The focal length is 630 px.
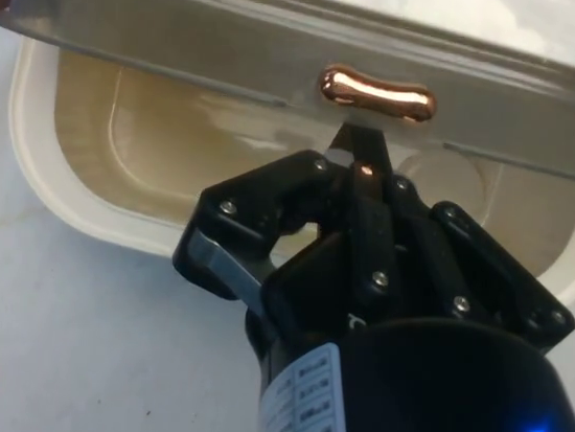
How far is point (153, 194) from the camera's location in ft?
1.582

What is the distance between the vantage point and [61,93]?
359 mm

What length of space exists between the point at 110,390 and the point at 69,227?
134 mm

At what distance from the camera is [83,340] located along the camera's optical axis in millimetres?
500

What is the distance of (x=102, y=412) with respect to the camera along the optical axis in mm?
504

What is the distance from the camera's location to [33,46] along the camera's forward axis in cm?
34.1

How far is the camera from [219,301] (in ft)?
1.644

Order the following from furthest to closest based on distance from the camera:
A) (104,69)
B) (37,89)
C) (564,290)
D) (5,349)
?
(5,349) > (104,69) > (564,290) > (37,89)

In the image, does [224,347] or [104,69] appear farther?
[224,347]

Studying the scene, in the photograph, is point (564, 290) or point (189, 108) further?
point (189, 108)

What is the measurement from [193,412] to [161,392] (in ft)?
0.101

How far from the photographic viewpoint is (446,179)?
1.604 ft

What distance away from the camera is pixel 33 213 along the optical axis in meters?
0.492

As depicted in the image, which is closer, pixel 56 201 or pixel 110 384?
pixel 56 201

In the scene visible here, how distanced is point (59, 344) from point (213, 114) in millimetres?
219

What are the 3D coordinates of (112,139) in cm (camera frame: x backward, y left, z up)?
(-48.3, 13.3, 5.8)

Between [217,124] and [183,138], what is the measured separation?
2.8 centimetres

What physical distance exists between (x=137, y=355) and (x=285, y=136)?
20.9cm

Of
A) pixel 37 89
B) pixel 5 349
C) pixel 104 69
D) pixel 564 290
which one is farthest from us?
pixel 5 349

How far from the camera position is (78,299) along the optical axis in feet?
1.632

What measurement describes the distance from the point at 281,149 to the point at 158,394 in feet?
0.719

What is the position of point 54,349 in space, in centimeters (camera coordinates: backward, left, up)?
(-49.9, 18.4, -10.6)

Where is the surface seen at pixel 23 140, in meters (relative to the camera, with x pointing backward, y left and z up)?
(-0.342, 0.142, 0.040)
